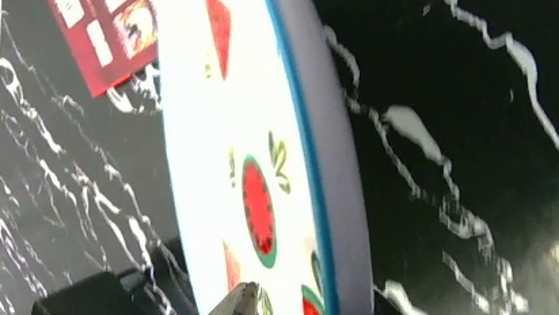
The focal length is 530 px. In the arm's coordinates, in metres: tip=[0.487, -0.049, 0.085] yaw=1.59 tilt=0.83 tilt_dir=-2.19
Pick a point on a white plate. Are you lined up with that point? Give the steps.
White plate: pixel (258, 170)
Spot straight below the gripper: (431, 224)
Error right in the image ≈ -0.055 m
Error up in the image ≈ 0.018 m
Image right, in the arm's axes = (cos(yaw), sin(yaw)) = (cos(1.59), sin(1.59)) = (-0.019, 1.000)
Image up, in the arm's axes = (-sin(yaw), cos(yaw)) = (-1.000, -0.019)
Move = error right · image right + error up · image up = -0.055 · (-0.019, 1.000) + 0.018 · (-1.000, -0.019) = (-0.017, -0.055) m
Goal = tip + move = (0.487, -0.049) + (-0.017, -0.055) = (0.470, -0.104) m
Length of the move = √((-0.017)² + (-0.055)²) = 0.058 m
Lined up (within 0.02 m)? 0.058 ≥ 0.02, so no
